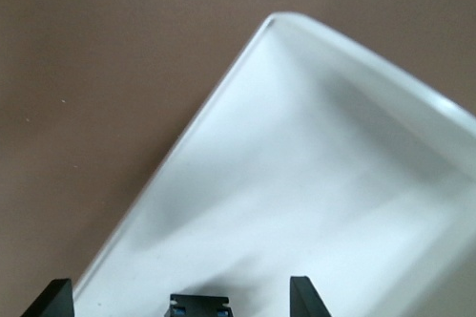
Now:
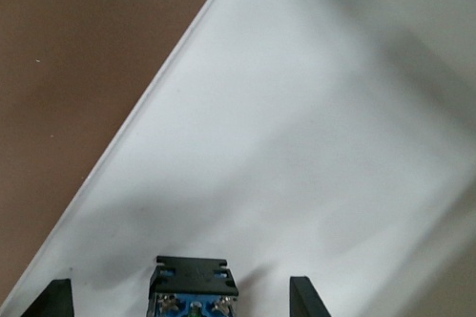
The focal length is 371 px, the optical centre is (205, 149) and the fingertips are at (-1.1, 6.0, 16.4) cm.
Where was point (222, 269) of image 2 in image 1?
[224, 308]
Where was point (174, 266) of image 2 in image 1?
[184, 305]
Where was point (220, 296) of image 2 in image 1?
out of view
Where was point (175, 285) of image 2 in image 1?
out of view
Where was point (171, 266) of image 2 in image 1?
[182, 305]
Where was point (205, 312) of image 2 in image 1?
out of view
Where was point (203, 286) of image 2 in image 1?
out of view
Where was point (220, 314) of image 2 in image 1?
out of view
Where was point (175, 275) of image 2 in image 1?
[185, 314]
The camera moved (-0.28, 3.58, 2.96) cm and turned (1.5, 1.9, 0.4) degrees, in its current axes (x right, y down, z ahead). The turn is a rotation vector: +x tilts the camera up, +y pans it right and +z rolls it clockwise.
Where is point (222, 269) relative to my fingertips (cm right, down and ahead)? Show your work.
In image 1: (224, 308)
Lens distortion: small
Corrected for the turn = (224, 308) rotated by (-1.5, -1.9, -0.4) degrees = (213, 319)
Shift in y = 319 - 269 = 50 px
Pixels from centre = 319 - 149 = 170 px
Depth = (focal length * move down - pixels from centre * move ahead) / shift = (371 * 3.58 - 170 * 2.96) / 50 = (1328.18 - 503.2) / 50 = 824.98 / 50 = 16.5 cm
Right of the camera = (x - centre x) * depth / focal length = (222 - 205) * 16.5 / 371 = 0.8 cm
Down from the camera = (y - centre y) * depth / focal length = (269 - 149) * 16.5 / 371 = 5.3 cm
Offset = (right, down, depth) - fingertips = (0.8, 5.3, 16.5) - (-1.1, 6.0, 16.4) = (1.9, -0.7, 0.1) cm
Would the fingertips close on that exact spot? yes
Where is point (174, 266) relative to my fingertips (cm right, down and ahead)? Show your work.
In image 1: (184, 305)
Lens distortion: small
Corrected for the turn = (184, 305) rotated by (-1.5, -1.9, -0.4) degrees = (172, 317)
Shift in y = 317 - 266 = 51 px
Pixels from centre = 317 - 149 = 168 px
Depth = (focal length * move down - pixels from centre * move ahead) / shift = (371 * 3.58 - 168 * 2.96) / 51 = (1328.18 - 497.28) / 51 = 830.9 / 51 = 16.3 cm
Right of the camera = (x - centre x) * depth / focal length = (174 - 205) * 16.3 / 371 = -1.4 cm
Down from the camera = (y - centre y) * depth / focal length = (266 - 149) * 16.3 / 371 = 5.1 cm
Offset = (right, down, depth) - fingertips = (-1.4, 5.1, 16.3) - (-1.1, 6.0, 16.4) = (-0.3, -0.9, -0.1) cm
Would the fingertips close on that exact spot? yes
